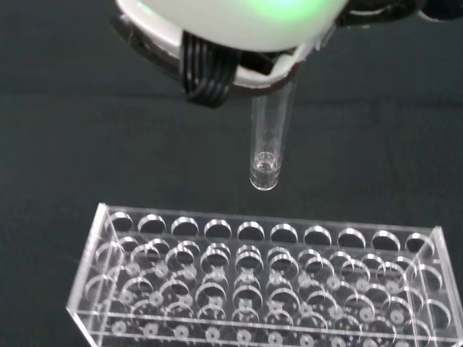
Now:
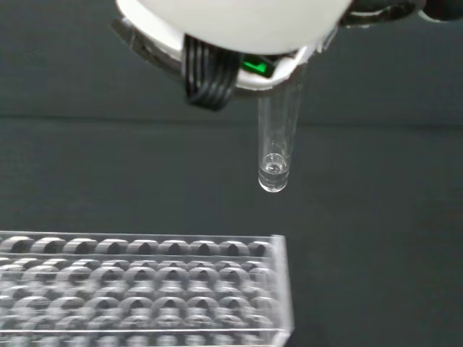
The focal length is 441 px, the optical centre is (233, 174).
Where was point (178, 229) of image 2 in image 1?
[303, 217]
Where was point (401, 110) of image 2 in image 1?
out of view
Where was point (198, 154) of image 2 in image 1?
[318, 137]
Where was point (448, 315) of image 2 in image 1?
out of view
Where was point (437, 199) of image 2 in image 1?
out of view
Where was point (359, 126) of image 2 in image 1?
out of view
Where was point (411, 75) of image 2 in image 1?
out of view
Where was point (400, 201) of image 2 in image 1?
out of view
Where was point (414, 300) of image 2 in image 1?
out of view
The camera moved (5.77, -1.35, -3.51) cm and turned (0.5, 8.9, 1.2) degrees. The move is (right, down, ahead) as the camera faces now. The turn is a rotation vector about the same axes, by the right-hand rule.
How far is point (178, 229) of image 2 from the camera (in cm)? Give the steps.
Match in image 1: (303, 217)
Lens distortion: small
With the camera's turn undone = (303, 217) rotated by (-0.5, -8.9, -1.2) degrees = (235, 220)
Parallax in x = 235 - 178 = 57 px
Pixels from centre = 235 - 233 = 2 px
Depth = (focal length * move right - pixels from centre * move ahead) / parallax = (441 * 5.77 - 2 * (-3.51)) / 57 = (2544.57 - (-7.02)) / 57 = 2551.59 / 57 = 44.8 cm
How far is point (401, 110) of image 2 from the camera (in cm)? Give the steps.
Match in image 1: out of view, so can't triangulate
Estimated depth ~ 62.3 cm
